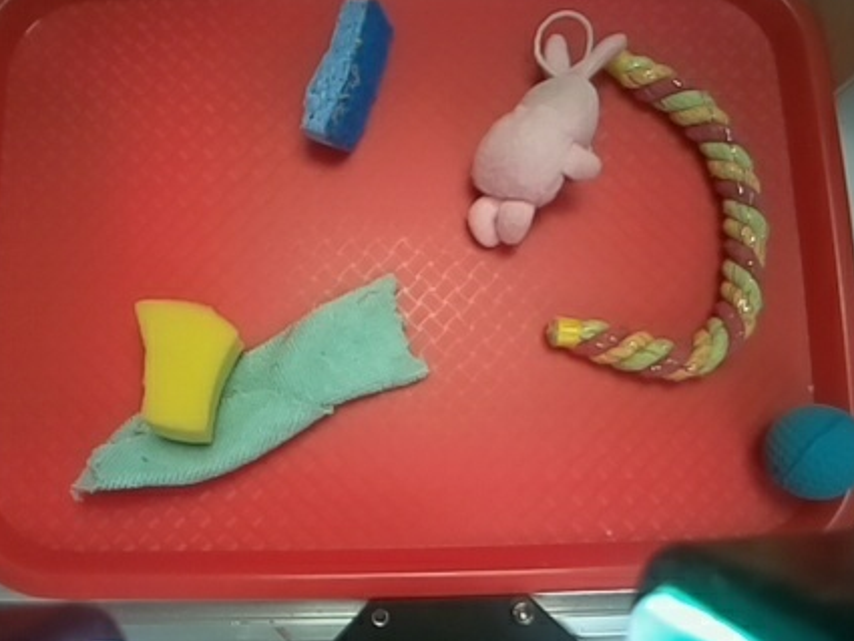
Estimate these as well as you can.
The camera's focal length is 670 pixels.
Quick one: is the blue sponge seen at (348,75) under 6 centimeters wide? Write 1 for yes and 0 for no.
1
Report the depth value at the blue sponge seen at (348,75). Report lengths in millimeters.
281 millimeters
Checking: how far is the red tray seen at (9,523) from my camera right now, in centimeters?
28.1 centimeters
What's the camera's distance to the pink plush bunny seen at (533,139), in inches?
10.4 inches
